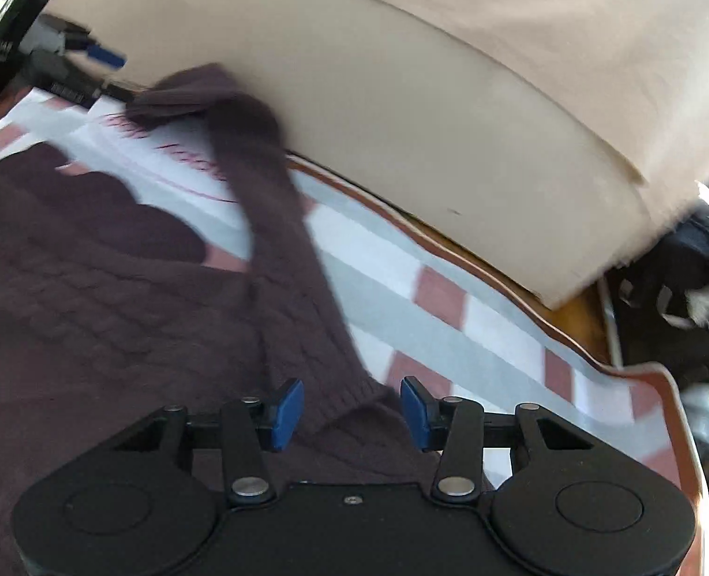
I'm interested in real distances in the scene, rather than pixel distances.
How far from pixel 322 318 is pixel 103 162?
29.8 cm

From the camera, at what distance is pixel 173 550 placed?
35mm

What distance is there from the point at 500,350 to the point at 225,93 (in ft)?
1.404

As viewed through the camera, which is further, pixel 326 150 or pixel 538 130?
pixel 326 150

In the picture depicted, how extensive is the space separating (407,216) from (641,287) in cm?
41.7

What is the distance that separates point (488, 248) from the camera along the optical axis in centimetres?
43.9

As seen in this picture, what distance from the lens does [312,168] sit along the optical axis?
413 mm

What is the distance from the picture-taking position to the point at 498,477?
26.0 cm

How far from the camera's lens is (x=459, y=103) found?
0.318 metres

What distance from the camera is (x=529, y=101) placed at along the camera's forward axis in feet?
0.953

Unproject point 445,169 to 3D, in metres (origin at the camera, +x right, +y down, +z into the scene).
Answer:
(0.106, -0.138, 0.380)

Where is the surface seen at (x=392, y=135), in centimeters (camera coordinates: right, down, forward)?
(4.3, -17.3, 36.6)

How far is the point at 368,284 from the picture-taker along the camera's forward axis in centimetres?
34.2

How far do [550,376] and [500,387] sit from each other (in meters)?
0.104

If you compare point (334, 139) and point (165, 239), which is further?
point (334, 139)

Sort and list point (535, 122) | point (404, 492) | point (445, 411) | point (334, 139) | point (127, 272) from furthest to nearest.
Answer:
point (334, 139) → point (535, 122) → point (127, 272) → point (445, 411) → point (404, 492)

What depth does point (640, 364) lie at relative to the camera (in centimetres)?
39.2

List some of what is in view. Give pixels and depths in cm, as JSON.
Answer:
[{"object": "checked rug", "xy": [451, 328], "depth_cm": 35.3}, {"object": "sleeve", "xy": [283, 225], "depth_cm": 29.8}]
